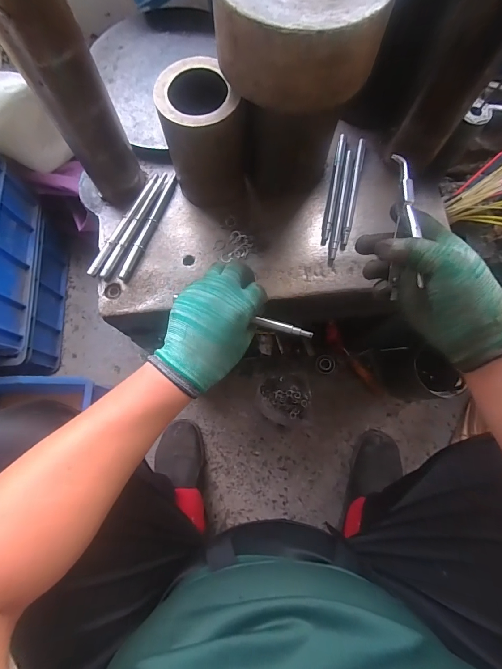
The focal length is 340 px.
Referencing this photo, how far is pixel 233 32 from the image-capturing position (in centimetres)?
25.6

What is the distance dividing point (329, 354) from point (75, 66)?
700mm

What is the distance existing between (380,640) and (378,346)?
63.0 cm

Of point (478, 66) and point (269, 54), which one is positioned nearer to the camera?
point (269, 54)

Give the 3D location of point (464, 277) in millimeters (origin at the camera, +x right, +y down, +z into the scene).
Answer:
(166, -45, 264)

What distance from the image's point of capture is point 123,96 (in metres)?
0.47

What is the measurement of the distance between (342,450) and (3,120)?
972 millimetres

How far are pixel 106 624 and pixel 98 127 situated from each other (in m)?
0.51

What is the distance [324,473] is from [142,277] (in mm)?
618

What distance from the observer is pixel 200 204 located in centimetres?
44.3

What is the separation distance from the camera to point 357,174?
1.477ft

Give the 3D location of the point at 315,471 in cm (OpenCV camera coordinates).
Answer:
(14.7, 31.3, 78.8)

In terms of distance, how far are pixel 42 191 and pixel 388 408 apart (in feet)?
3.12

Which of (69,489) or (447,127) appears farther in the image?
(447,127)

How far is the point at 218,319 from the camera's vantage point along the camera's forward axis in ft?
1.08

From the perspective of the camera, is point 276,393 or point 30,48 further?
point 276,393

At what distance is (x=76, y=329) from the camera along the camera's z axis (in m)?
0.85

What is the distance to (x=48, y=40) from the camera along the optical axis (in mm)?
257

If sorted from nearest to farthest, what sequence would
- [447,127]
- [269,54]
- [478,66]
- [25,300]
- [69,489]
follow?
[269,54] < [69,489] < [478,66] < [447,127] < [25,300]

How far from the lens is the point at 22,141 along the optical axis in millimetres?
664

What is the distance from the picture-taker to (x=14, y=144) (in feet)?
2.16

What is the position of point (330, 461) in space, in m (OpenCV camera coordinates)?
(0.184, 0.293, 0.794)

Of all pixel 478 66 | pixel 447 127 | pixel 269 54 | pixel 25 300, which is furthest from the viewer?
pixel 25 300
